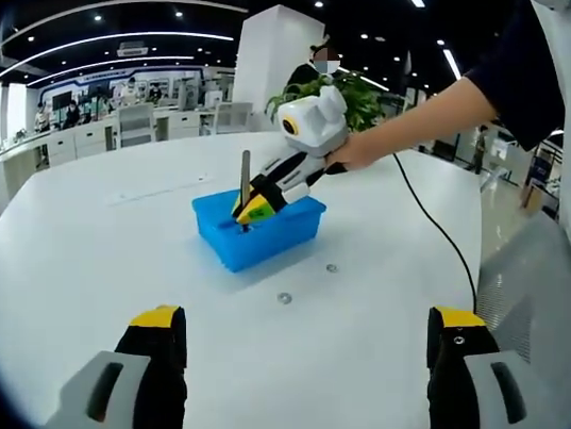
closest to cam between the point at 335,231 and the washers @ 284,297? Answer in JSON.
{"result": "washers @ 284,297"}
I need to know which is nearer the camera, the container @ 264,240 or the point at 257,357. Answer in JSON.
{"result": "point at 257,357"}
need distance the container @ 264,240 to the washers @ 284,297
Measure in centimetres. Answer in JSON.
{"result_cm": 7.5}
From this vantage point, how far off is the point at 331,310 (centimetres)? Answer in JSON.
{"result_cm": 22.5}
Which is the more distant of the point at 190,109 and the point at 171,179? Answer in JSON.
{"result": "point at 190,109"}
Estimate the camera's range to the point at 152,155. Measure in centimetres. Answer in JSON.
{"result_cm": 67.9}
Estimate depth: the point at 247,234. Measure in centimetres. Answer in JSON.
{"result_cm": 25.0}
